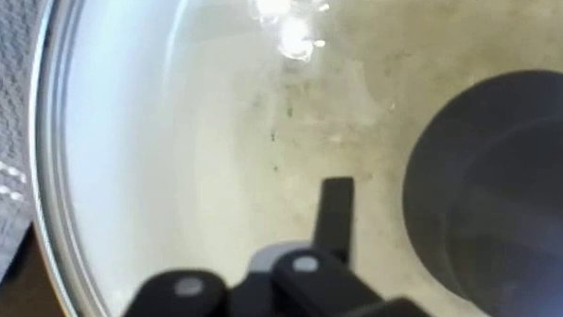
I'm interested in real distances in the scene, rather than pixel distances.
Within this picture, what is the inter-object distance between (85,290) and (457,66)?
6.07 inches

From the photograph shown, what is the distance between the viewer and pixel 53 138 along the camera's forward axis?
0.213 meters

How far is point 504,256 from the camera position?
154 mm

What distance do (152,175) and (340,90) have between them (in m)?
0.077

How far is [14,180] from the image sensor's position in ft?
0.946

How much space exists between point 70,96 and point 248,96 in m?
0.079

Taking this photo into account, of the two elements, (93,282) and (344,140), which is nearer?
(93,282)

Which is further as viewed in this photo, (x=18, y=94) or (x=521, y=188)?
(x=18, y=94)

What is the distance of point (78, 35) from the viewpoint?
204 mm

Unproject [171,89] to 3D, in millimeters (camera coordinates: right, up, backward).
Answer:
(-40, 26, -267)

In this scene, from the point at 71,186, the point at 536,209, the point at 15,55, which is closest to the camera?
the point at 536,209

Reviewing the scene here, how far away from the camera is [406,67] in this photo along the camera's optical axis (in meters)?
0.267

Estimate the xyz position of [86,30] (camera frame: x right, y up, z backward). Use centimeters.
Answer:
(-5.4, 3.6, -20.5)

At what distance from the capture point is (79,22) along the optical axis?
0.664ft

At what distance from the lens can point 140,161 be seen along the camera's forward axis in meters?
0.256

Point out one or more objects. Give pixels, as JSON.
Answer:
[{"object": "glass lid", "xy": [462, 11]}]

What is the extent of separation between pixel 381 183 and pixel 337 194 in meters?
0.133

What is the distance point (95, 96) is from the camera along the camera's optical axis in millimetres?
219
